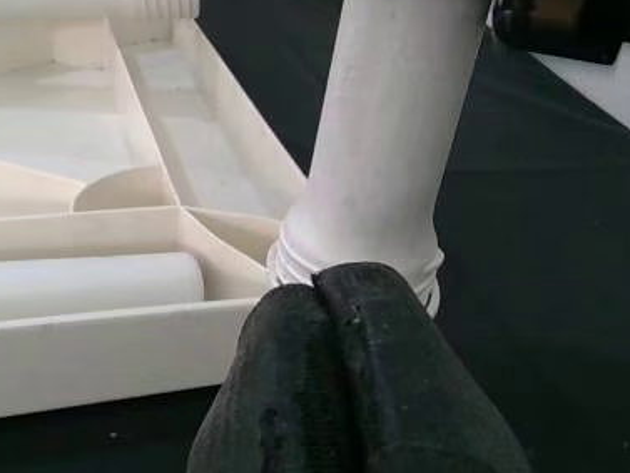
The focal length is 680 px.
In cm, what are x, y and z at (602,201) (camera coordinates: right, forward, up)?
(15.5, 37.4, 1.9)

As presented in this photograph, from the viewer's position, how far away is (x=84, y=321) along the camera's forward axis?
6.45 inches

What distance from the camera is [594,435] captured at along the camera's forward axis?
0.231 m

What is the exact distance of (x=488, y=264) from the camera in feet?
0.991

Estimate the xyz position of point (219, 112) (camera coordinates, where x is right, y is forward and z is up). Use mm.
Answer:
(-47, 332, 60)

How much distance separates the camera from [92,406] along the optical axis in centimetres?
19.8

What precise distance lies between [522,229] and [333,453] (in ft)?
0.946

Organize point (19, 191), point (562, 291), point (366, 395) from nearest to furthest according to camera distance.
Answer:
point (366, 395) < point (19, 191) < point (562, 291)

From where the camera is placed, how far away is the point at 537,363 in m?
0.254

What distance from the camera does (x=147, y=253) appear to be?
20.5 centimetres

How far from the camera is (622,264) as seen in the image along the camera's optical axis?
1.068ft

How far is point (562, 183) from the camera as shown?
1.252ft

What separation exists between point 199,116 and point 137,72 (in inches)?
2.20

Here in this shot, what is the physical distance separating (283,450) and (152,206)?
0.177 meters

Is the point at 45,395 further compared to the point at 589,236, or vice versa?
the point at 589,236

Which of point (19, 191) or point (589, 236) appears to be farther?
point (589, 236)

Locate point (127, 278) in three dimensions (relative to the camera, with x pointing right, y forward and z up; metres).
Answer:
(-0.053, 0.190, -0.012)

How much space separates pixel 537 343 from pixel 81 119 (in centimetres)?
22.3

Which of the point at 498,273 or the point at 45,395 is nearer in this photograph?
the point at 45,395

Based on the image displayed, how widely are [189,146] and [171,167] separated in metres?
0.021

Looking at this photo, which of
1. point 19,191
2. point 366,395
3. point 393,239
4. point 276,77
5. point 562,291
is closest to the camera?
point 366,395

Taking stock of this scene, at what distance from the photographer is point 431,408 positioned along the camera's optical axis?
6.4 cm
